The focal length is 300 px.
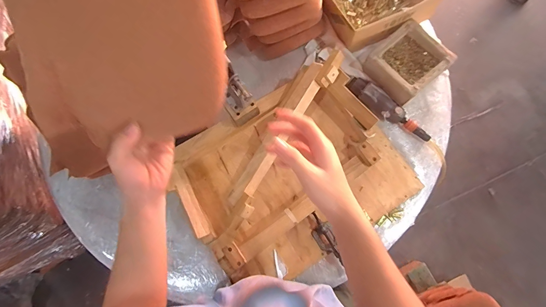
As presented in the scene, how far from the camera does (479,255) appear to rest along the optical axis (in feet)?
4.86

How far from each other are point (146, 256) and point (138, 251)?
14 mm

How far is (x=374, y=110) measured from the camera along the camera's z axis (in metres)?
0.81

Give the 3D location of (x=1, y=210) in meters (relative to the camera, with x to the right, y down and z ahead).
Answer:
(-0.785, 0.166, 0.852)

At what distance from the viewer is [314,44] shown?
0.85m

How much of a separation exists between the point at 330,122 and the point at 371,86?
0.467 feet

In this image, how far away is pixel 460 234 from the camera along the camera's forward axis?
148.7 cm

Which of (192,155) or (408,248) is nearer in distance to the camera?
(192,155)

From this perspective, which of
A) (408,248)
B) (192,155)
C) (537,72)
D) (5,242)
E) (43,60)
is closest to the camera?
(43,60)

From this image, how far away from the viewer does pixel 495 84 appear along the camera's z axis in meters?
1.71

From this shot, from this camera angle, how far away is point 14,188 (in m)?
0.92

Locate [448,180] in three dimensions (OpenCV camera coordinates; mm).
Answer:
(908, 141, 1525)

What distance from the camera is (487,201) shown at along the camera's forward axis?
1.50m

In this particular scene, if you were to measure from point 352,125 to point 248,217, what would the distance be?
1.161 feet

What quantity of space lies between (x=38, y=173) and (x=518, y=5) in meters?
2.65

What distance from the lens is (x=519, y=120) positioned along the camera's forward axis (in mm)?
1649

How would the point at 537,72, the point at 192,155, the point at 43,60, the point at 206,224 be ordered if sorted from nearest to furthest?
1. the point at 43,60
2. the point at 206,224
3. the point at 192,155
4. the point at 537,72

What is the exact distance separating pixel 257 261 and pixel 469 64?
1816mm

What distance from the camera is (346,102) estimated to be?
75.3 cm

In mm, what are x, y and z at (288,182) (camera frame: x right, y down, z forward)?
(39, 74, 761)

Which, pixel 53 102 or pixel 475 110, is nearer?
pixel 53 102

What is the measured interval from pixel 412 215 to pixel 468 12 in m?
1.76

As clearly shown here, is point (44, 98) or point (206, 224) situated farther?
point (206, 224)
